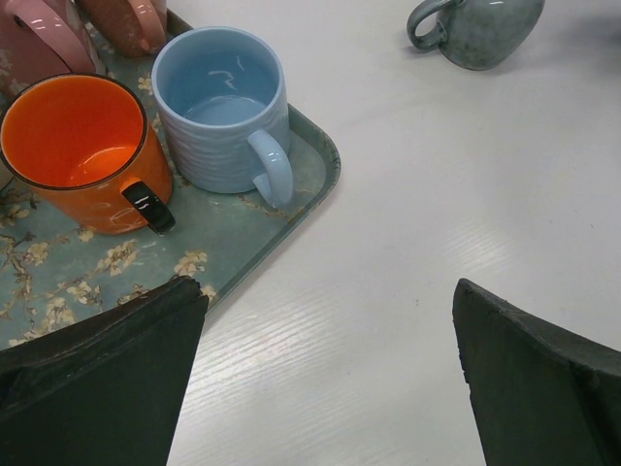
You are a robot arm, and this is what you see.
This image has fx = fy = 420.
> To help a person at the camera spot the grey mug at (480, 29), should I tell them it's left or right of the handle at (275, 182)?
right
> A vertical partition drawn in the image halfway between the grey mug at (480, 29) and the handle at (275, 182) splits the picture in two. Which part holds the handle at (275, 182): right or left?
left
